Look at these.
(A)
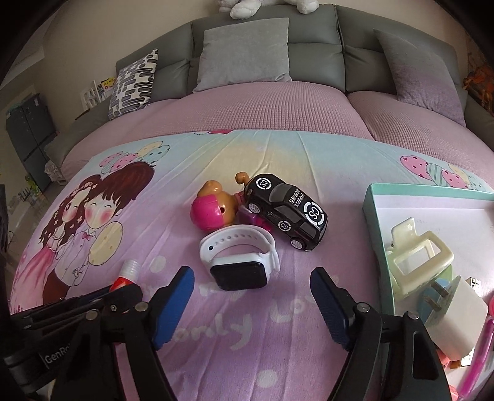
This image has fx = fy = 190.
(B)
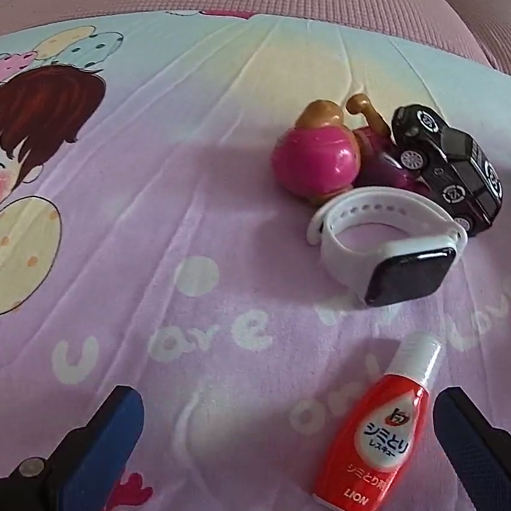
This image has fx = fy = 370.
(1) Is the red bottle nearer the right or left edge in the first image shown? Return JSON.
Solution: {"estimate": "left"}
